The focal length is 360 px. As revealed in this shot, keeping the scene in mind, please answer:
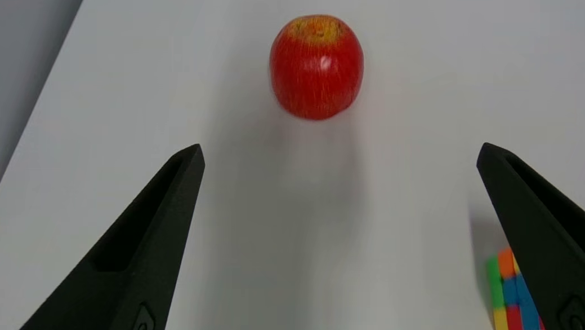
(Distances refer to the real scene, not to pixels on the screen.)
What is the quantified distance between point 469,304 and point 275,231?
0.150 metres

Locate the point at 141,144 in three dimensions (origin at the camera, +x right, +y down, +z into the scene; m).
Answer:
(-0.128, -0.017, 0.318)

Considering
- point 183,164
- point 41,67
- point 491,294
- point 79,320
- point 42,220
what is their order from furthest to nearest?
point 41,67, point 42,220, point 491,294, point 183,164, point 79,320

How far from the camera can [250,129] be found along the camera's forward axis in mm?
322

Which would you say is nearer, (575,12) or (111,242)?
(111,242)

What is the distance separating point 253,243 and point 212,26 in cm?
23.3

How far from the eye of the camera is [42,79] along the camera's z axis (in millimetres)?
363

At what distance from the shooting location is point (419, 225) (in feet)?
0.902

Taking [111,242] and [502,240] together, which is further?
[502,240]

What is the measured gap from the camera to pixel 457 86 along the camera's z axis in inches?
13.26

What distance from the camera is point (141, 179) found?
0.303 m

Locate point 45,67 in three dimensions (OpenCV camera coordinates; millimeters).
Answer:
(-237, -93, 368)

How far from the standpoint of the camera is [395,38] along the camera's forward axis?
1.204ft

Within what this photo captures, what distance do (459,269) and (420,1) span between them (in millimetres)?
288

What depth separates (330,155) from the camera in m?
0.307

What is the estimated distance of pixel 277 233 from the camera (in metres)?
0.277

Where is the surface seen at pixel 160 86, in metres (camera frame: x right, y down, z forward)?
(-0.122, -0.072, 0.347)

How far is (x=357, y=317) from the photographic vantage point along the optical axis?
0.805 feet

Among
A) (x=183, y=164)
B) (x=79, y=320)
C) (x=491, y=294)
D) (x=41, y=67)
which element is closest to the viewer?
(x=79, y=320)

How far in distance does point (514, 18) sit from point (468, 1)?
0.053 meters

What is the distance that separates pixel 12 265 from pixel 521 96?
1.456 feet

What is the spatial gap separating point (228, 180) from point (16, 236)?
160 millimetres

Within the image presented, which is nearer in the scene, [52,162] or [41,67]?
[52,162]
